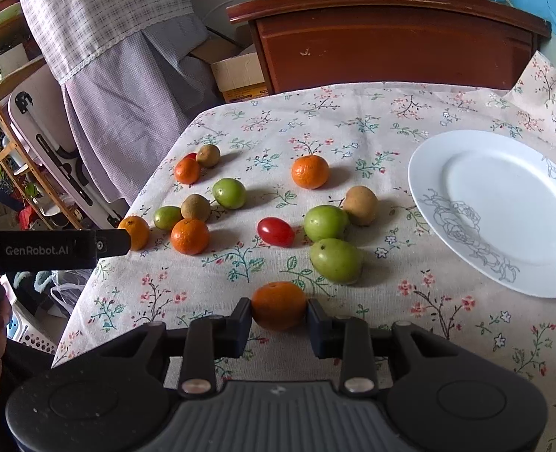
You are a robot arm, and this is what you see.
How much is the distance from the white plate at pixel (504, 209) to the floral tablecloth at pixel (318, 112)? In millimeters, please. 253 mm.
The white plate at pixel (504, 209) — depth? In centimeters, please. 17.6 cm.
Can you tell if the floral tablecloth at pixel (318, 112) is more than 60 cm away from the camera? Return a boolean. False
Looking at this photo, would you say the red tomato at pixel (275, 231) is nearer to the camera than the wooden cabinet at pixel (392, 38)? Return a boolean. True
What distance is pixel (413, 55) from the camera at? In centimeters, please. 30.9 cm.
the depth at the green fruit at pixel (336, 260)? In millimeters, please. 165 mm.
